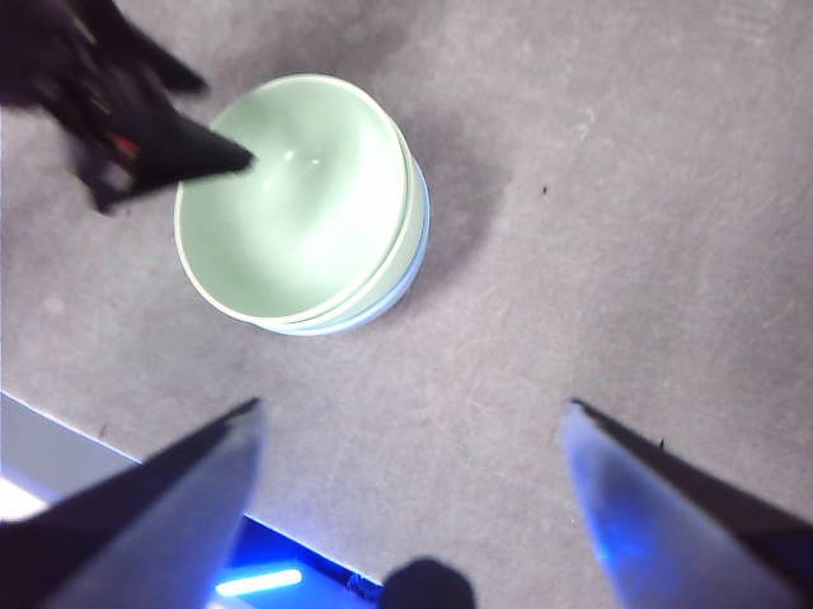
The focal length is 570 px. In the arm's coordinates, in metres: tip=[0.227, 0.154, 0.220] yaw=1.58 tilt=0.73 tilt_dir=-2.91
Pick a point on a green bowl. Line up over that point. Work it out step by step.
Green bowl: at (283, 237)
Where the gripper would land: (481, 467)
Error right in the image ≈ -0.120 m
Error up in the image ≈ 0.140 m
Image right, in the arm's axes = (cos(yaw), sin(yaw)) = (cos(1.58), sin(1.58)) = (-0.009, 1.000)
Image up, in the arm's axes = (-sin(yaw), cos(yaw)) = (-1.000, -0.009)
Move = error right · image right + error up · image up = -0.120 · (-0.009, 1.000) + 0.140 · (-1.000, -0.009) = (-0.139, -0.121) m
New position = tip + move = (0.227, 0.154) + (-0.139, -0.121) = (0.088, 0.033) m
Distance to move = √((-0.139)² + (-0.121)²) = 0.184 m
Lined up before moving (within 0.02 m)? 0.184 ≥ 0.02, so no
